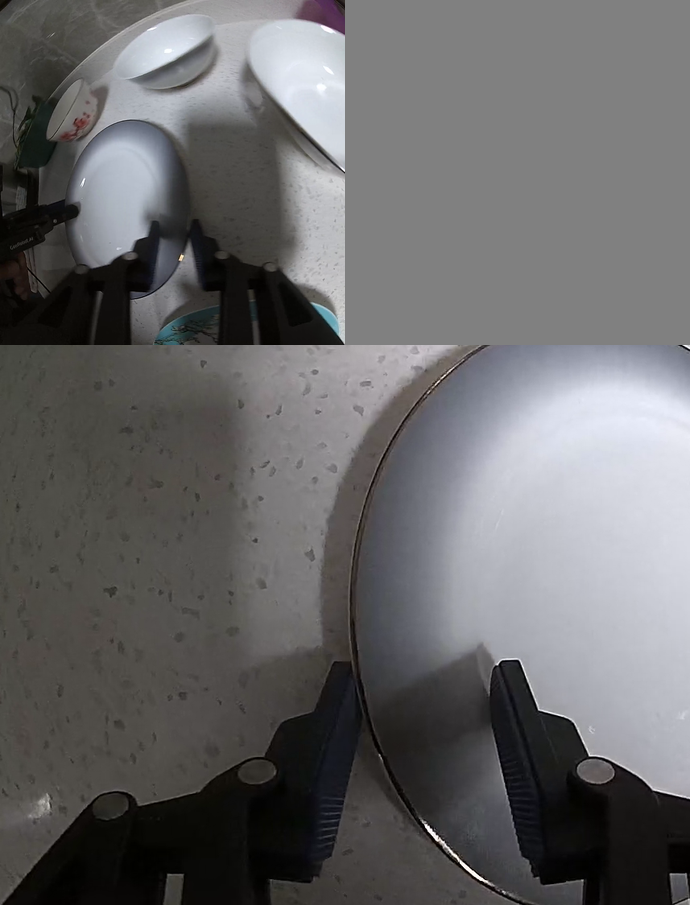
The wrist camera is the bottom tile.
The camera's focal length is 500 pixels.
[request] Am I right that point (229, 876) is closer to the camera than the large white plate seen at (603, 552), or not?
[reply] yep
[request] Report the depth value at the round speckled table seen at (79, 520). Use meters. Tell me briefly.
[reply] It's roughly 0.134 m from the lens.
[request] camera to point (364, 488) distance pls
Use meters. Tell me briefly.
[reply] The camera is 0.139 m from point (364, 488).
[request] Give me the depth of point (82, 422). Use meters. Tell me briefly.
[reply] The depth is 0.136 m.
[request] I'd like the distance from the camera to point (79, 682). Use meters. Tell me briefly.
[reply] That's 0.132 m.
